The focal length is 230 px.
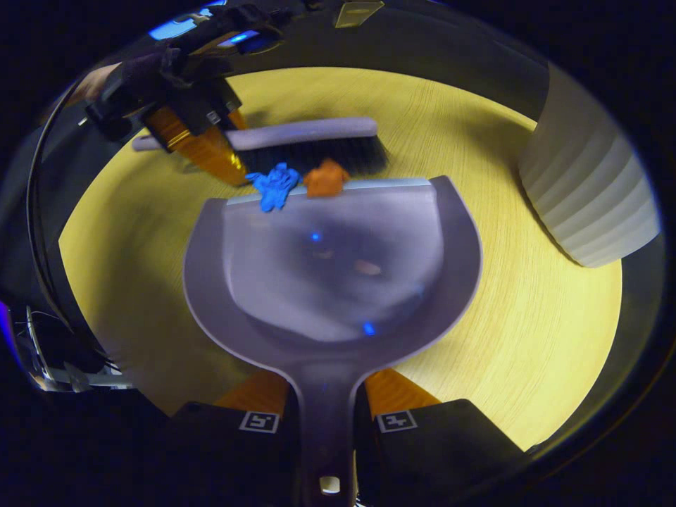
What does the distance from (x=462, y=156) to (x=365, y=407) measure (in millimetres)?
260

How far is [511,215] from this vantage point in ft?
0.55

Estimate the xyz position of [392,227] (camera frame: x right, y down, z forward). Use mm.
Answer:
(39, -21, 156)

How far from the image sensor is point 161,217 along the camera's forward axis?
20.6 centimetres

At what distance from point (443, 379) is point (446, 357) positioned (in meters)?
0.02

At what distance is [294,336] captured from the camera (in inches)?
5.39

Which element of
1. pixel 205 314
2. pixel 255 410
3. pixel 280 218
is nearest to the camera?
pixel 255 410

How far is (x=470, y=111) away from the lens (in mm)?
236

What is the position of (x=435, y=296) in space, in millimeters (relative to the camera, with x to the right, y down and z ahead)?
(62, 30, 132)

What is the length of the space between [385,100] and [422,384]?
375mm

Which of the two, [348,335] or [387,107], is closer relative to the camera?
[348,335]

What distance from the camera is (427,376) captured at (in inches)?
5.09

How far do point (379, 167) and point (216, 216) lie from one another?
153mm

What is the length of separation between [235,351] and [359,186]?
15.0 cm

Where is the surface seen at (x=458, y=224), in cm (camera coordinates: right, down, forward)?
(8.0, -2.2, 13.2)

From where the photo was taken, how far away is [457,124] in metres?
0.22

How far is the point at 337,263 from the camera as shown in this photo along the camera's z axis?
154 millimetres

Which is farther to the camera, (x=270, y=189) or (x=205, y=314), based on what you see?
(x=270, y=189)

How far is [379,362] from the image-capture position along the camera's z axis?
104mm

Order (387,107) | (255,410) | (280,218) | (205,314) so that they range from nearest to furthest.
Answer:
(255,410) < (205,314) < (280,218) < (387,107)

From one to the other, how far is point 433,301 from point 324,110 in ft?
0.94

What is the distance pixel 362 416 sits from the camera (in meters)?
0.07

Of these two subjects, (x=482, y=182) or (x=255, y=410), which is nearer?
(x=255, y=410)
